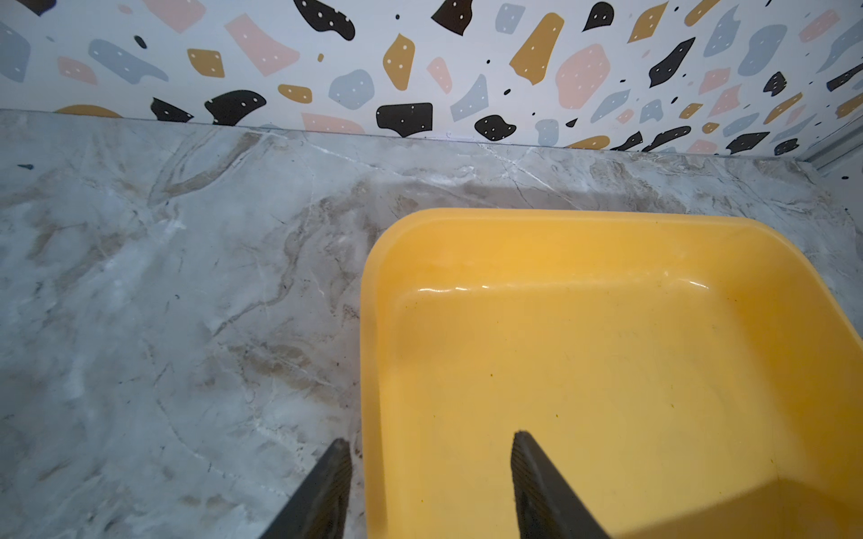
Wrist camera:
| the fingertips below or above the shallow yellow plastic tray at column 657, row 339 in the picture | below |
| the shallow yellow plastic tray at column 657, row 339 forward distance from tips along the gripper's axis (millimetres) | 134 |
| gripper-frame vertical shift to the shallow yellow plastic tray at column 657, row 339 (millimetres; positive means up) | -61 |
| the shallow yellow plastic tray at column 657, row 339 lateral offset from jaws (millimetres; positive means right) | 186 |
